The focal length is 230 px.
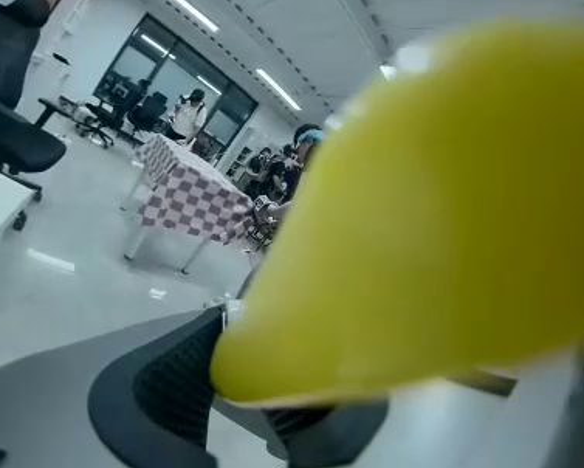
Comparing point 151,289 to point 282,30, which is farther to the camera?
point 282,30

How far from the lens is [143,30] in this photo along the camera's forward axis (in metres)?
2.698

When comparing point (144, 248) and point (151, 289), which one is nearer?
point (151, 289)

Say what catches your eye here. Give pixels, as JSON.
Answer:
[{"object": "yellow handle", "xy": [473, 219]}]

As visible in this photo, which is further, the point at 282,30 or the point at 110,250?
the point at 282,30

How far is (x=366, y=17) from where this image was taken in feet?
6.140

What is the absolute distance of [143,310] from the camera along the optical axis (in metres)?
1.211

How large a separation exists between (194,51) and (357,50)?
2867 mm

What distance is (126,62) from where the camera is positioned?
290.0 cm

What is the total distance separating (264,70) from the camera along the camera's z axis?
139.98 inches

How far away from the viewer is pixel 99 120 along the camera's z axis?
233.3cm

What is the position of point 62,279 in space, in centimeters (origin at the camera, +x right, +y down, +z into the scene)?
(-121.6, 31.4, 90.3)

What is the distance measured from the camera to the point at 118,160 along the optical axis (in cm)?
250.1

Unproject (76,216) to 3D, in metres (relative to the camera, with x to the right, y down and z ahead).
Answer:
(-1.594, -0.077, 1.287)

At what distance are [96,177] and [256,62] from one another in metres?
3.407

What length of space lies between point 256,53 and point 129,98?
240.7cm

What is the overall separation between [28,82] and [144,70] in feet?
7.257

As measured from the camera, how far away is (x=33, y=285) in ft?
2.402
